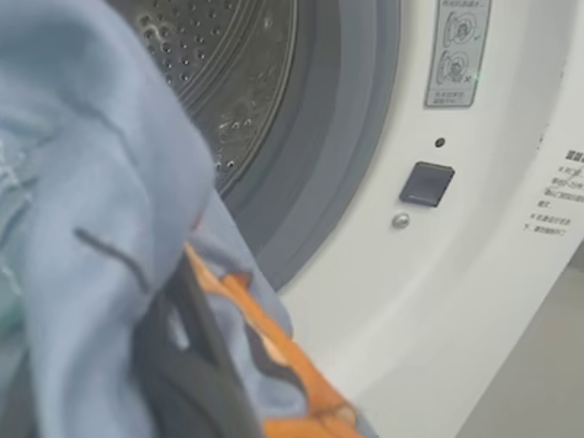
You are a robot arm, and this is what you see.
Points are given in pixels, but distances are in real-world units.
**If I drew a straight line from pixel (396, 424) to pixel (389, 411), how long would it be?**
14 mm

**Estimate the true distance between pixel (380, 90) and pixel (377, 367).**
158 mm

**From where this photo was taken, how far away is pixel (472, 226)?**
387 mm

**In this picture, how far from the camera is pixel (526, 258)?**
401 mm

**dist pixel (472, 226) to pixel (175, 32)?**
376 mm

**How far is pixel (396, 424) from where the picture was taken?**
437 mm

